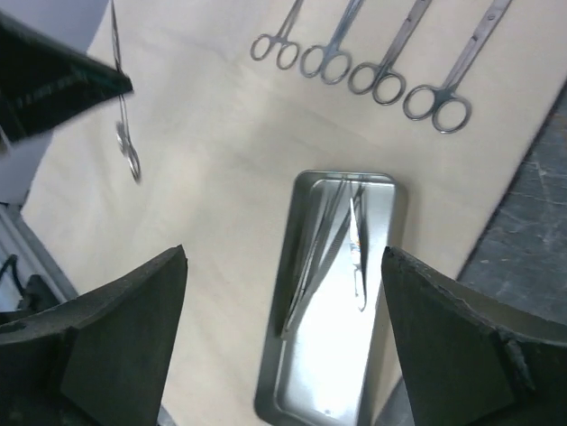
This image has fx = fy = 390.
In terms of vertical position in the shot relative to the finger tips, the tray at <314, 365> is further down.
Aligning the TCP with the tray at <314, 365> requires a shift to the right.
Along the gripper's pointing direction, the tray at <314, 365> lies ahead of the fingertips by 2.0 cm.
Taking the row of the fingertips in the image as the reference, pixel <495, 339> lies below it.
